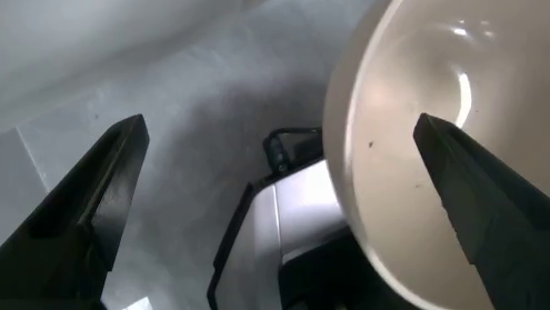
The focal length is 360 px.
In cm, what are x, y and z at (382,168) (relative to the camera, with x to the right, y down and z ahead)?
(5.1, 0.6, 17.4)

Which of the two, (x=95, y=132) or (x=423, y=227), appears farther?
(x=95, y=132)

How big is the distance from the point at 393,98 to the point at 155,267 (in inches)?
23.62

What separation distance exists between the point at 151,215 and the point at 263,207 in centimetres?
29.7

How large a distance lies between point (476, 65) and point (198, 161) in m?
0.527

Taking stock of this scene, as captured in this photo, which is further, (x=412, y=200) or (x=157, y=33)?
(x=157, y=33)

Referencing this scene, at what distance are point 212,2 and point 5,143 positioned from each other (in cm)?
40.9

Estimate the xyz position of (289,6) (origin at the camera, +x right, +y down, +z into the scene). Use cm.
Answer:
(2.4, -25.7, 61.4)

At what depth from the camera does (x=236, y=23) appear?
0.602 metres

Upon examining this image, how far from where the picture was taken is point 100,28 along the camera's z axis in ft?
1.026

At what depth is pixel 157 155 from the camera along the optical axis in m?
0.621

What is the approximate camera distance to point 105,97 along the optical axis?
58.9cm

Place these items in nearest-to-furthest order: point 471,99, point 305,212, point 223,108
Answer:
point 471,99
point 305,212
point 223,108

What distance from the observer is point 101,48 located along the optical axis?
370mm

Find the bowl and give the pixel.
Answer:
[459,118]

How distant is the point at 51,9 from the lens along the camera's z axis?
0.776 ft

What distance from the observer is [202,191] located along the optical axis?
25.27 inches

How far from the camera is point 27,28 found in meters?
0.244
